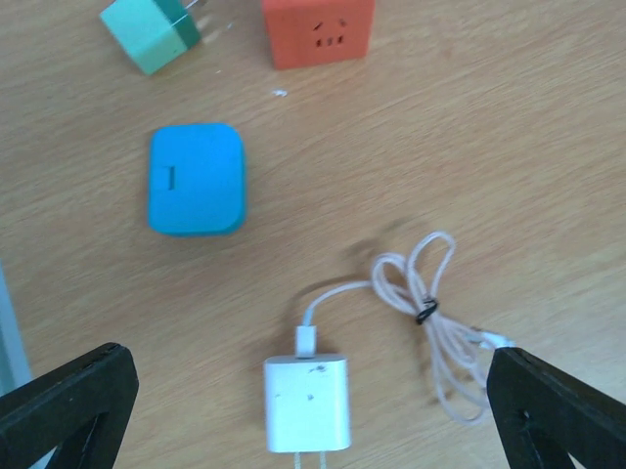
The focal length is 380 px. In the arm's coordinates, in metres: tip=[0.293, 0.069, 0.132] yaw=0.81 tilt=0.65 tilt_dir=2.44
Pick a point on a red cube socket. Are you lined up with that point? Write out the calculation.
Red cube socket: pixel (311, 31)
Where the gripper would land if it went straight down: (322, 333)
Error right in the image ≈ -0.007 m
Error up in the image ≈ 0.166 m
Image right, in the arm's axes = (cos(yaw), sin(yaw)) = (cos(0.81), sin(0.81)) = (0.689, 0.724)
Image up, in the arm's axes = (-sin(yaw), cos(yaw)) = (-0.724, 0.689)
Move = error right × image right + error up × image up = -0.007 × (0.689, 0.724) + 0.166 × (-0.724, 0.689) = (-0.125, 0.109) m
Target = tip + move = (0.293, 0.069) + (-0.125, 0.109) = (0.168, 0.178) m
Length of the move = √((-0.125)² + 0.109²) = 0.166 m
Lined up (within 0.02 m)? 0.166 ≥ 0.02, so no
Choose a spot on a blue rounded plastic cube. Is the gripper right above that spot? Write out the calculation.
Blue rounded plastic cube: pixel (197, 173)
Where the gripper would land if it went straight down: (322, 333)
Error right in the image ≈ -0.073 m
Error up in the image ≈ 0.089 m
Image right, in the arm's axes = (cos(yaw), sin(yaw)) = (cos(0.81), sin(0.81)) = (0.689, 0.724)
Image up, in the arm's axes = (-sin(yaw), cos(yaw)) = (-0.724, 0.689)
Move = error right × image right + error up × image up = -0.073 × (0.689, 0.724) + 0.089 × (-0.724, 0.689) = (-0.115, 0.008) m
Target = tip + move = (0.293, 0.069) + (-0.115, 0.008) = (0.178, 0.077) m
Length of the move = √((-0.115)² + 0.008²) = 0.115 m
Lined up (within 0.02 m)? 0.115 ≥ 0.02, so no
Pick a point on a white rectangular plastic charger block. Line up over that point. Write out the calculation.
White rectangular plastic charger block: pixel (307, 401)
Where the gripper would land if it went straight down: (322, 333)
Error right in the image ≈ -0.007 m
Error up in the image ≈ -0.030 m
Image right, in the arm's axes = (cos(yaw), sin(yaw)) = (cos(0.81), sin(0.81)) = (0.689, 0.724)
Image up, in the arm's axes = (-sin(yaw), cos(yaw)) = (-0.724, 0.689)
Move = error right × image right + error up × image up = -0.007 × (0.689, 0.724) + (-0.030) × (-0.724, 0.689) = (0.017, -0.026) m
Target = tip + move = (0.293, 0.069) + (0.017, -0.026) = (0.310, 0.043) m
Length of the move = √(0.017² + (-0.026)²) = 0.031 m
Lined up already (within 0.02 m)? 0.031 ≥ 0.02, so no
